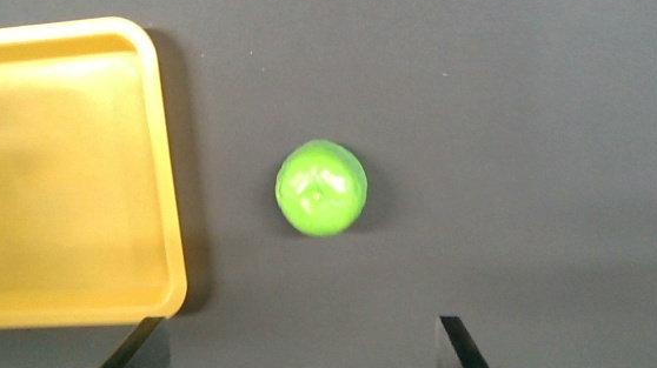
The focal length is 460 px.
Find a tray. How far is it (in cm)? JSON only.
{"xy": [62, 235], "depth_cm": 42.7}
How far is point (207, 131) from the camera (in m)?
0.402
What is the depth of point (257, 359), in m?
0.432
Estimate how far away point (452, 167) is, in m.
0.389
